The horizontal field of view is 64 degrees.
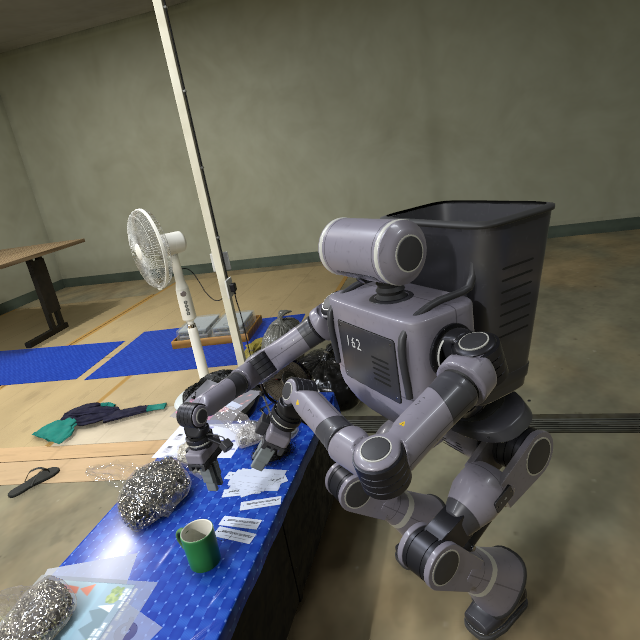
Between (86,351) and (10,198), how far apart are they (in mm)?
3287

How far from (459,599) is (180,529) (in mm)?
813

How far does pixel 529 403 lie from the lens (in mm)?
2354

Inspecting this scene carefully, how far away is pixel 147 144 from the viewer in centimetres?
592.5

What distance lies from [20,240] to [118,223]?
119.8 cm

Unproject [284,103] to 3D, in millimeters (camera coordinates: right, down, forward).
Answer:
(-372, -2271, 5378)

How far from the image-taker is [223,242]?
20.091ft

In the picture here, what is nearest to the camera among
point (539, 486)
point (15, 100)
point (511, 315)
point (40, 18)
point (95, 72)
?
point (511, 315)

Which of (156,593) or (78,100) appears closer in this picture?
(156,593)

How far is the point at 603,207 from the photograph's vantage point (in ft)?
16.32

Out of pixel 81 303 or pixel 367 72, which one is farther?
pixel 81 303

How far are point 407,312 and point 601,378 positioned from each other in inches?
72.84

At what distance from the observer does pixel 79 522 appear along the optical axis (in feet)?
6.78

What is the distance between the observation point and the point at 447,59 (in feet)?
15.95

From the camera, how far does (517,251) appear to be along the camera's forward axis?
42.86 inches

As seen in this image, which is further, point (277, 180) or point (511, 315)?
point (277, 180)

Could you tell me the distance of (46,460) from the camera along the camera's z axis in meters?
2.58

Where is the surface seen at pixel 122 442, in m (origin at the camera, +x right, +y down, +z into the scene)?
(-1.009, 0.626, 2.621)

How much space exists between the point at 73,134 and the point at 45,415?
4309 millimetres

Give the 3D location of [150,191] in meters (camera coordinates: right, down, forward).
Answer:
(-2.025, -1.535, 6.127)

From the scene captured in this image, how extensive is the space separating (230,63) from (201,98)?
493 mm

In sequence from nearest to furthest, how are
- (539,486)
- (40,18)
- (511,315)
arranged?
(511,315) < (539,486) < (40,18)

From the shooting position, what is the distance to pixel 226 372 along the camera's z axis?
2144 mm
